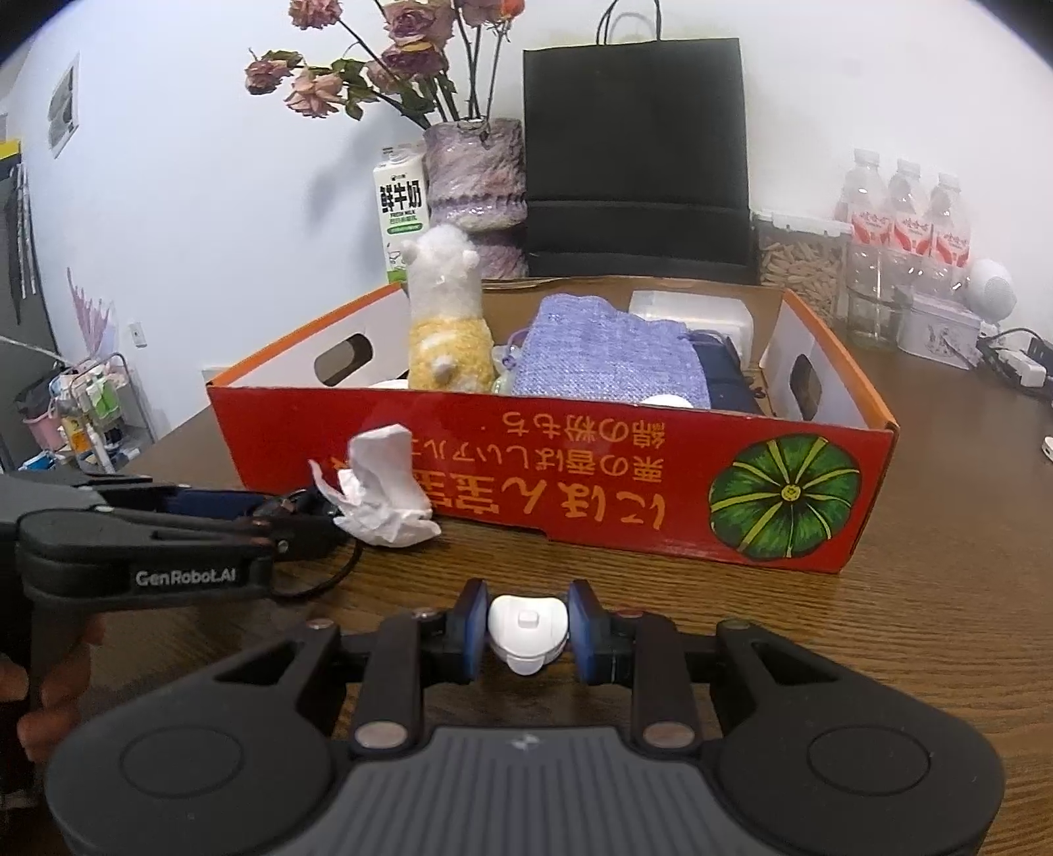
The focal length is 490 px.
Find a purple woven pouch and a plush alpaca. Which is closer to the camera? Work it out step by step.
Purple woven pouch: at (606, 349), depth ~ 24.5 cm
Plush alpaca: at (448, 330), depth ~ 30.1 cm
Compare the depths: 24.5 < 30.1
Closer to the camera: purple woven pouch
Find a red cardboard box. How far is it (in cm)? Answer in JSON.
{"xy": [593, 475], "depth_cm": 18.4}
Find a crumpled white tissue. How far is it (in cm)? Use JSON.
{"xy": [382, 488], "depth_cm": 19.4}
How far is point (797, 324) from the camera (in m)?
0.280
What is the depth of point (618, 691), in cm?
15.1
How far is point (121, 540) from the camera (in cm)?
10.3
